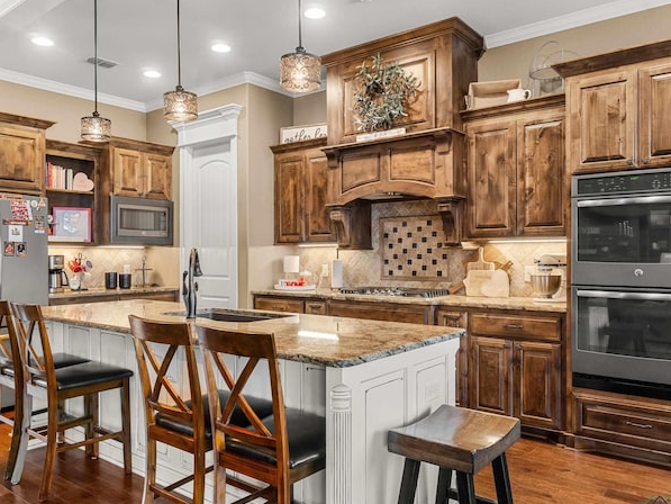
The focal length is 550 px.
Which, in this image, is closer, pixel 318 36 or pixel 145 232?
pixel 318 36

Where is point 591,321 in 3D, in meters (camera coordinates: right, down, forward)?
(1.62, 0.44, 3.52)

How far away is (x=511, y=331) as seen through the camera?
386cm

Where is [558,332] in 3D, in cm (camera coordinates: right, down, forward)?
(148, 53, 369)

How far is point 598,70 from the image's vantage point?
351cm

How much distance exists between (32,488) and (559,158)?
12.8 ft

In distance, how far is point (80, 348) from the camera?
11.7 ft

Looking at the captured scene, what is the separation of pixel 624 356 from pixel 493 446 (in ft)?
6.35

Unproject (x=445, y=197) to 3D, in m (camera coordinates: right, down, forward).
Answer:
(0.86, -0.43, 4.32)

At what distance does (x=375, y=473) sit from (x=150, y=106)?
5620mm

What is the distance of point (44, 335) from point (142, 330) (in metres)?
0.91

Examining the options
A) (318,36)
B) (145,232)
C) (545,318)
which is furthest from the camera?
(145,232)

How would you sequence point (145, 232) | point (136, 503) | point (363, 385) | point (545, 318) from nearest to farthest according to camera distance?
point (363, 385)
point (136, 503)
point (545, 318)
point (145, 232)

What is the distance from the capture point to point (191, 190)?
616 cm

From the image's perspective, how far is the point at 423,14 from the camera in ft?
13.8

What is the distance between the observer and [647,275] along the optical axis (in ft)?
10.8

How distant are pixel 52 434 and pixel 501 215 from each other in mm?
3312

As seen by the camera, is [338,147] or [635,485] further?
[338,147]

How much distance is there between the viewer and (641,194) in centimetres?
333

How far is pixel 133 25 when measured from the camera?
433 centimetres

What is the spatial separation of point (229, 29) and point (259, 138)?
133cm

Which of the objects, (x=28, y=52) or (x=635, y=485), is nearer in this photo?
(x=635, y=485)

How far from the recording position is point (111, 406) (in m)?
3.40
